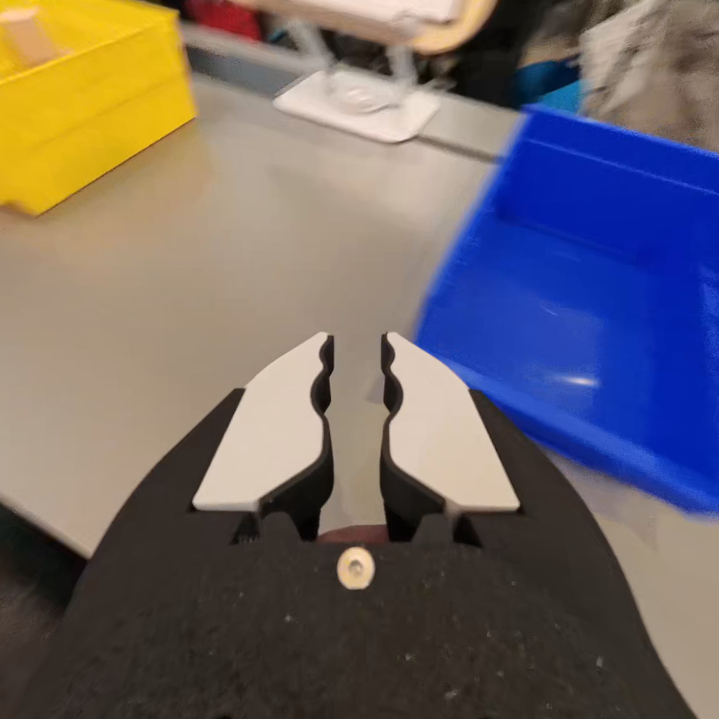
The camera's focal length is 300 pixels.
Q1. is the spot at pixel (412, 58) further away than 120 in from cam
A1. No

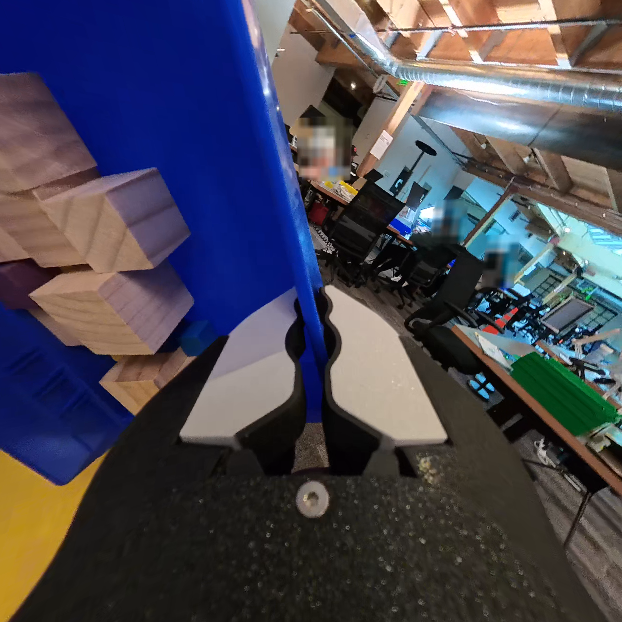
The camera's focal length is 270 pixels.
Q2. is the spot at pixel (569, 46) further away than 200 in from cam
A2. No

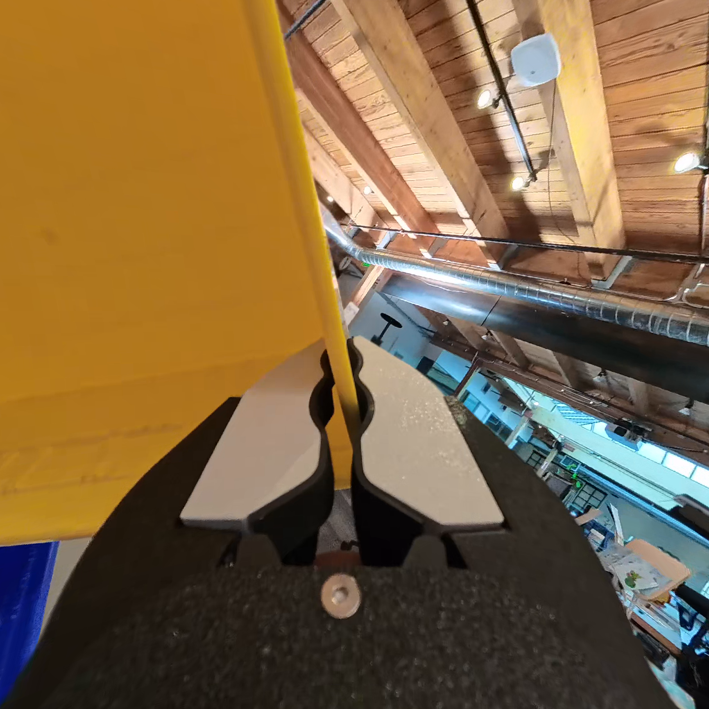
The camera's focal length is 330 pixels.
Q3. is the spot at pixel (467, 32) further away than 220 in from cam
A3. No

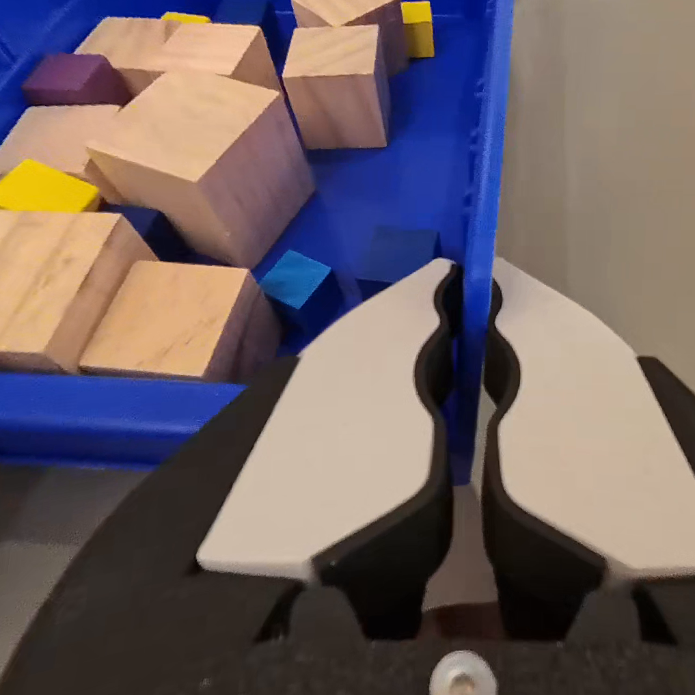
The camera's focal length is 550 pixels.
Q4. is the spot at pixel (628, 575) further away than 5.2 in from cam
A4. No

